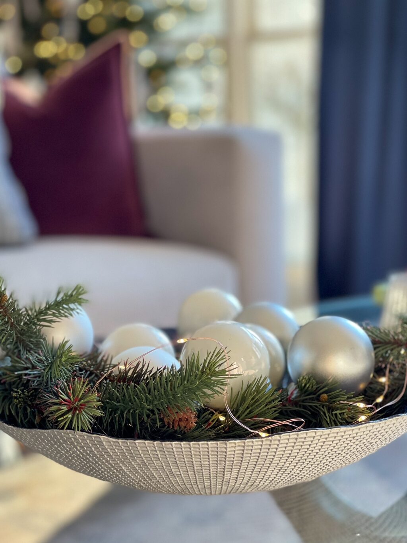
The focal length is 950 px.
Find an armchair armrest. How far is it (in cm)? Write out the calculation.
Pixel: (219, 199)
Edges: (160, 129), (284, 300)
Size in pixels = √((284 − 160)² + (300 − 129)²) = 211 px
Real size ≈ 46.3 cm
Distance from the camera = focal length × real size / size in pixels = 950 × 46.3 / 211 = 208.5 cm
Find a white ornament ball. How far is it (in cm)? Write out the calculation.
Pixel: (239, 354)
Edges: (196, 330), (267, 376)
Size in pixels = √((267 − 196)² + (376 − 330)²) = 85 px
Real size ≈ 7.3 cm
Distance from the camera = focal length × real size / size in pixels = 950 × 7.3 / 85 = 81.6 cm
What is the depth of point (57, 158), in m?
2.11
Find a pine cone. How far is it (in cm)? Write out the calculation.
Pixel: (181, 419)
Edges: (162, 418), (196, 420)
Size in pixels = √((196 − 162)² + (420 − 418)²) = 34 px
Real size ≈ 2.8 cm
Distance from the camera = focal length × real size / size in pixels = 950 × 2.8 / 34 = 78.2 cm
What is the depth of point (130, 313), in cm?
173.0
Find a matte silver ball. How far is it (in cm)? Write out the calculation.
Pixel: (332, 353)
Edges: (290, 343), (374, 363)
Size in pixels = √((374 − 290)² + (363 − 343)²) = 86 px
Real size ≈ 7.6 cm
Distance from the camera = focal length × real size / size in pixels = 950 × 7.6 / 86 = 84.0 cm
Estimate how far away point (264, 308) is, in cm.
96.4
